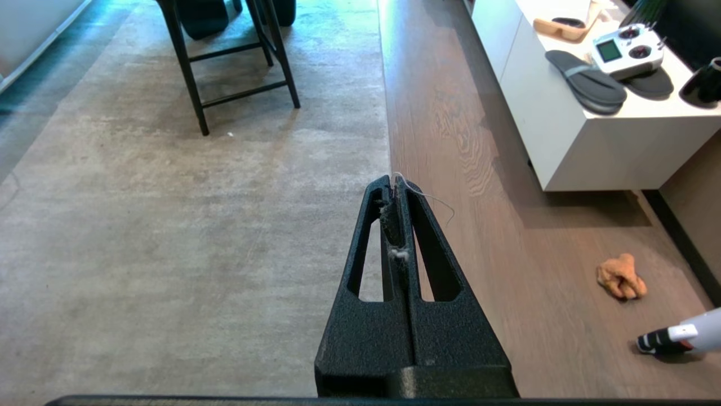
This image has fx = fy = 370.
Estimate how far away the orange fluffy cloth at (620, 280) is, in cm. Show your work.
True span ≈ 11.9 cm
Endpoints: (611, 259), (628, 299)
Span in the image = sqrt((628 - 611)^2 + (299 - 259)^2) = 43 px
Distance from the camera = focal length * true span / span in the image = 370 * 11.9 / 43 = 102.4 cm
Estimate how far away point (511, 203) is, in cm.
128.4
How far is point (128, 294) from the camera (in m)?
1.087
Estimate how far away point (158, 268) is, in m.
1.139
